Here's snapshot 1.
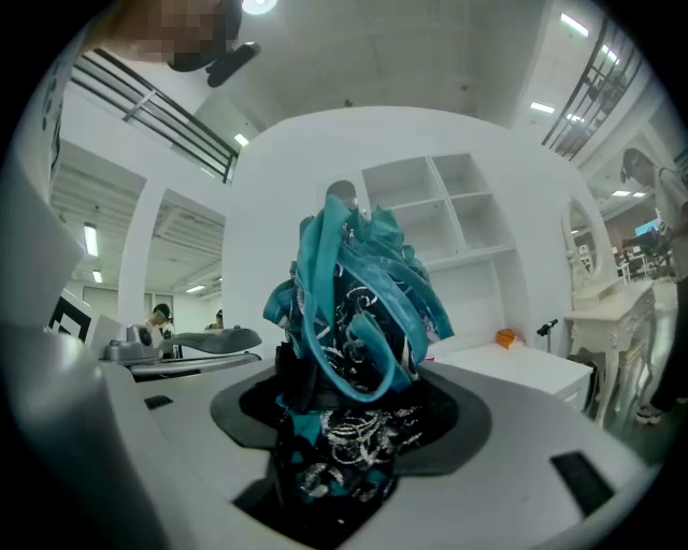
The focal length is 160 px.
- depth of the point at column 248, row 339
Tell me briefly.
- 0.95 m.
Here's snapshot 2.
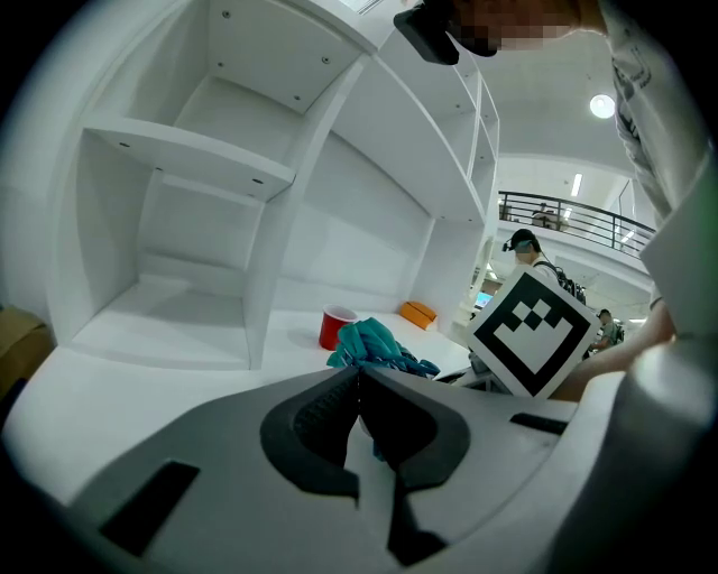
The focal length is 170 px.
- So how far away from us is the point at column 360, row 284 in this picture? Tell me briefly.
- The point at column 360, row 284 sits about 0.61 m away.
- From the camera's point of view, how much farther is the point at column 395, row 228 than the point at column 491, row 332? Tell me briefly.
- About 0.55 m.
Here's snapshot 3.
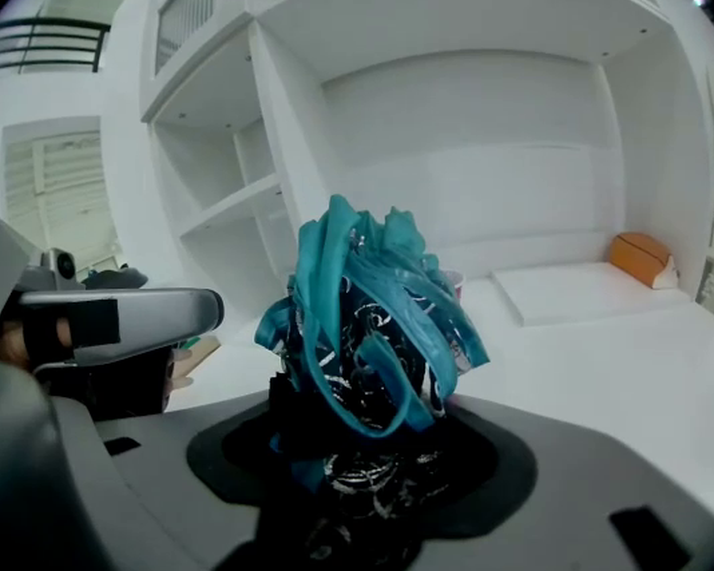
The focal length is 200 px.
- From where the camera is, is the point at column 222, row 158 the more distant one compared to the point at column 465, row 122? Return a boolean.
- true
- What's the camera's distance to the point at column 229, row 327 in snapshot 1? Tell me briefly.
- It's 1.47 m away.
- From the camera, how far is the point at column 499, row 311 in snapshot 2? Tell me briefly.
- Somewhere near 0.09 m.
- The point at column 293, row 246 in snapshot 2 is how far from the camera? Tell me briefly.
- Depth: 0.43 m.
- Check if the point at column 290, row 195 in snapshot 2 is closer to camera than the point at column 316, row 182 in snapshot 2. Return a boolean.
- true
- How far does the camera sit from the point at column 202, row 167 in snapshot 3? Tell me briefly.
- Maybe 0.35 m.
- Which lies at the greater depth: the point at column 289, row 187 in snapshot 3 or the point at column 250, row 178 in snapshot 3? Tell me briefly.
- That's the point at column 250, row 178 in snapshot 3.
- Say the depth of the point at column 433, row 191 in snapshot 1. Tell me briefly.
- I'd estimate 0.85 m.
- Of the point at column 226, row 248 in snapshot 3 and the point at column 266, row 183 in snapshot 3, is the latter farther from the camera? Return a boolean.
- false
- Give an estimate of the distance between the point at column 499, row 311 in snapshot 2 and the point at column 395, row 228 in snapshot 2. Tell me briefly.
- 0.60 m or so.
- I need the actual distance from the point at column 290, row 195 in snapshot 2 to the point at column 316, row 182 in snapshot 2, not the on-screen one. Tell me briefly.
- Roughly 0.29 m in a straight line.
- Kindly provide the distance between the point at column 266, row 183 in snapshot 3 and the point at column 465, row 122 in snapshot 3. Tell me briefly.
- Estimated: 0.41 m.
